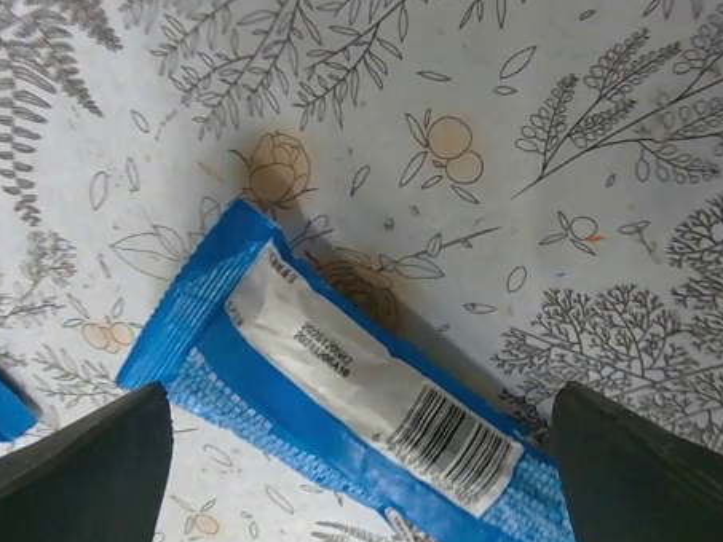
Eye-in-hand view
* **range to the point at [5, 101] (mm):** 192
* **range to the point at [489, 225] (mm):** 164
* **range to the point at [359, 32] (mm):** 156
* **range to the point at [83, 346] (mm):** 220
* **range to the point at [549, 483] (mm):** 170
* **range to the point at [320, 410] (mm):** 166
